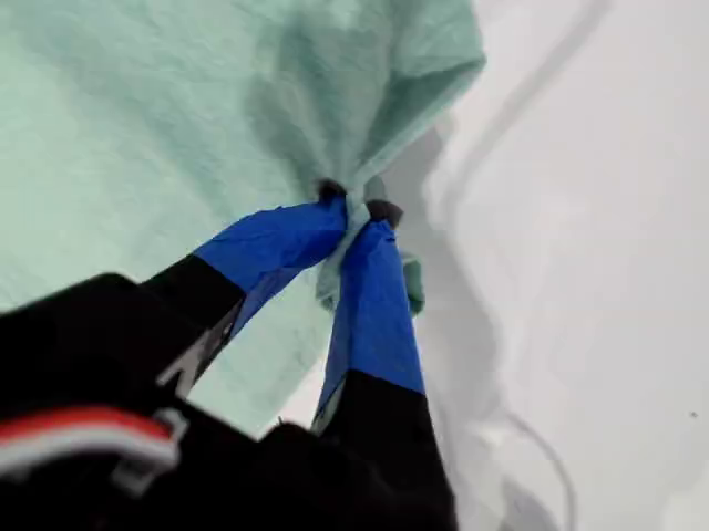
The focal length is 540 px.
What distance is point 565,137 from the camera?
20.3 cm

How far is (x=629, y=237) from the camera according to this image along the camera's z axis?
21.2 centimetres

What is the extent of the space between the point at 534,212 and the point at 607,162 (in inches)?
1.26

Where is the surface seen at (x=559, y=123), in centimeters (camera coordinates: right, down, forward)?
(7.7, -5.2, 20.1)

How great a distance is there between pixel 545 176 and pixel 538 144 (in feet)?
0.043

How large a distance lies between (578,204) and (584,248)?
1.9cm

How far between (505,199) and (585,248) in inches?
1.47

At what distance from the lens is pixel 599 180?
206 mm

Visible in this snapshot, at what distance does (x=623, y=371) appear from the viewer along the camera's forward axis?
0.236 m

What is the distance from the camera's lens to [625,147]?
0.198 meters

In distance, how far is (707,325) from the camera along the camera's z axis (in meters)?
0.217

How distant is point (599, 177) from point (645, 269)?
4.2 cm

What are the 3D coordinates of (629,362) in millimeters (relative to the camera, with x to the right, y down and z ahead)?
(119, 41, 234)

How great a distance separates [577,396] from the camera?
24.8 centimetres

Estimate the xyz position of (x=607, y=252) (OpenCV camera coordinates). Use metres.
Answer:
(0.102, -0.005, 0.217)

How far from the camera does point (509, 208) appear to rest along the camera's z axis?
0.726 ft

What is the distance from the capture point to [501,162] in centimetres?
21.5
